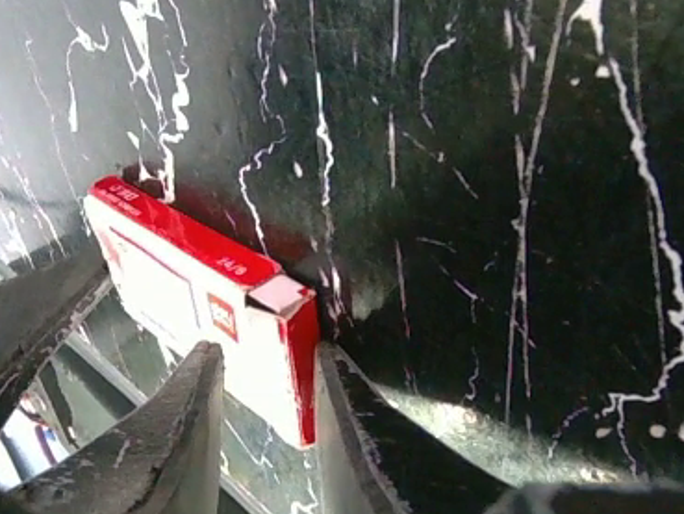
The camera sees the surface at (655, 242) at a depth of 8.5 centimetres.
The distance separating the surface at (392, 30) and the surface at (4, 203) is roughly 24.9 centimetres.
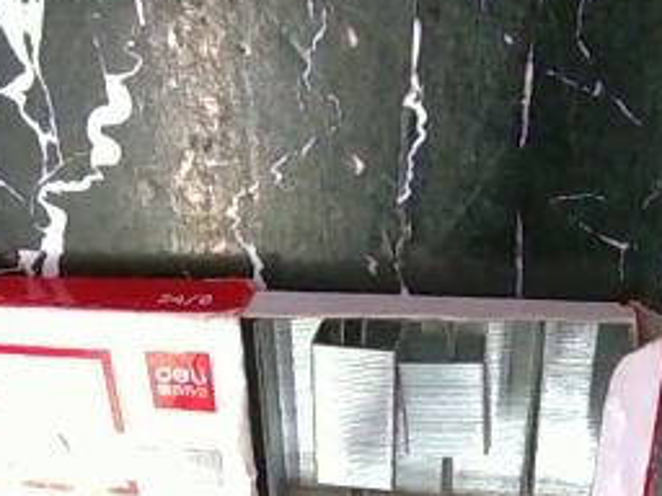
The camera sees the surface at (298, 14) at a depth of 13.8 centimetres.
The distance separating the surface at (298, 14) and the surface at (580, 378) is roughly 6.3 centimetres.
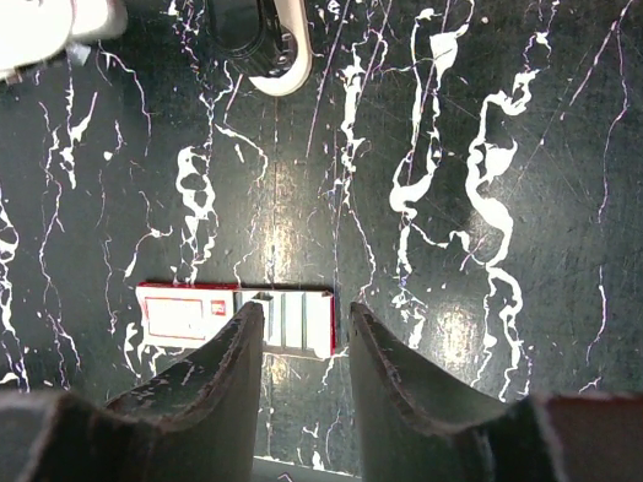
The camera sees the surface at (0, 140) at a depth of 32.3 centimetres.
The distance separating the surface at (242, 364) and the surface at (230, 469) is roughly 2.0 centimetres.
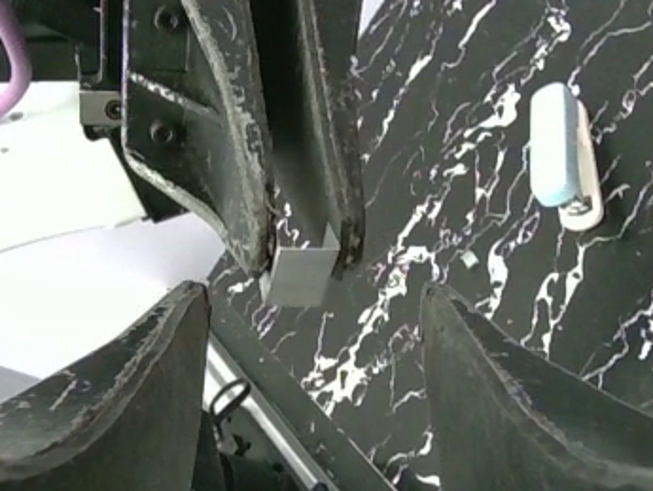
The camera sees the surface at (65, 29) at a depth of 26.3 centimetres.
The distance separating the surface at (572, 67) and the surface at (606, 421) is roughly 54.7 centimetres.
